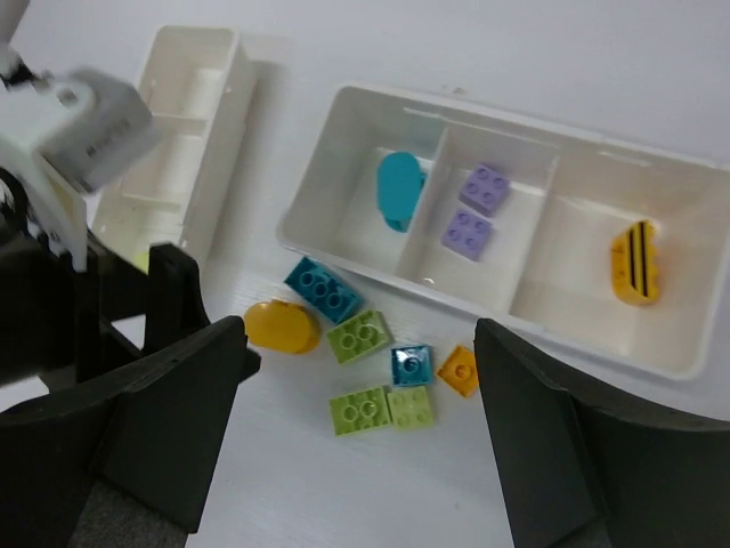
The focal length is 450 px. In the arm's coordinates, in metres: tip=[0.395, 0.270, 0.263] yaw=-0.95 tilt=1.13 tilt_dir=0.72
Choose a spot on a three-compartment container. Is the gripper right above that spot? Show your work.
Three-compartment container: at (584, 185)
Spot straight below the gripper: (429, 361)
Gap right in the picture ≈ 0.132 m
Gap up in the picture ≈ 0.139 m
Picture right, in the arm's axes = (cos(yaw), sin(yaw)) = (cos(-0.95), sin(-0.95)) = (0.582, -0.813)
Picture up, in the arm's axes = (-sin(yaw), cos(yaw)) = (0.813, 0.582)
Move = gap right × picture right + gap up × picture up = 0.132 × (0.582, -0.813) + 0.139 × (0.813, 0.582) = (0.190, -0.026) m
New position = tip + move = (0.395, 0.270) + (0.190, -0.026) = (0.585, 0.244) m
Length of the move = √(0.190² + (-0.026)²) = 0.192 m
Lined up (within 0.02 m)? 0.192 ≥ 0.02, so no
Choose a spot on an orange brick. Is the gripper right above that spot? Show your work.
Orange brick: at (457, 370)
Spot straight below the gripper: (429, 361)
Gap right in the picture ≈ 0.023 m
Gap up in the picture ≈ -0.006 m
Picture right, in the arm's axes = (cos(yaw), sin(yaw)) = (cos(-0.95), sin(-0.95)) = (0.582, -0.813)
Picture up, in the arm's axes = (-sin(yaw), cos(yaw)) = (0.813, 0.582)
Move = gap right × picture right + gap up × picture up = 0.023 × (0.582, -0.813) + (-0.006) × (0.813, 0.582) = (0.009, -0.022) m
New position = tip + move = (0.395, 0.270) + (0.009, -0.022) = (0.404, 0.248) m
Length of the move = √(0.009² + (-0.022)²) = 0.024 m
Lined up (within 0.02 m)? 0.024 ≥ 0.02, so no
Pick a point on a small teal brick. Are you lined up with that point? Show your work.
Small teal brick: at (317, 285)
Spot straight below the gripper: (429, 361)
Gap right in the picture ≈ -0.095 m
Gap up in the picture ≈ 0.067 m
Picture right, in the arm's axes = (cos(yaw), sin(yaw)) = (cos(-0.95), sin(-0.95)) = (0.582, -0.813)
Picture up, in the arm's axes = (-sin(yaw), cos(yaw)) = (0.813, 0.582)
Move = gap right × picture right + gap up × picture up = -0.095 × (0.582, -0.813) + 0.067 × (0.813, 0.582) = (-0.001, 0.116) m
New position = tip + move = (0.395, 0.270) + (-0.001, 0.116) = (0.394, 0.386) m
Length of the move = √((-0.001)² + 0.116²) = 0.116 m
Lined up (within 0.02 m)? 0.116 ≥ 0.02, so no
